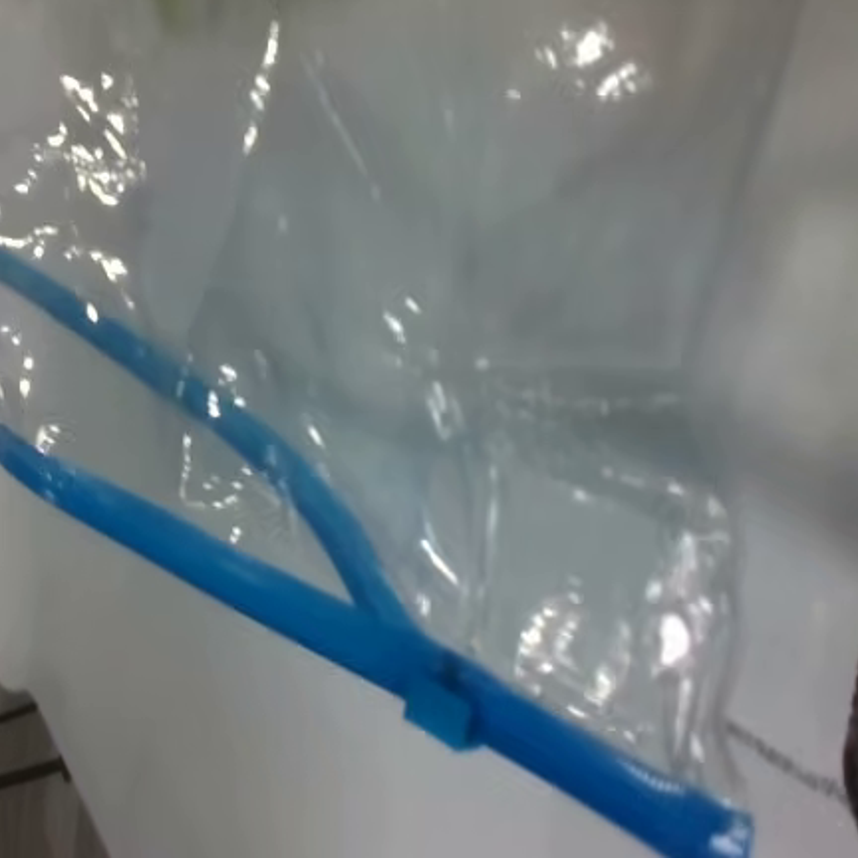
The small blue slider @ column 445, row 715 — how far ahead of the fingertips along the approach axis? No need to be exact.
Looks like 0.03 meters.
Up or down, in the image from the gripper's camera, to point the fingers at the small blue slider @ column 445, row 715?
Head down to aim at the small blue slider @ column 445, row 715.
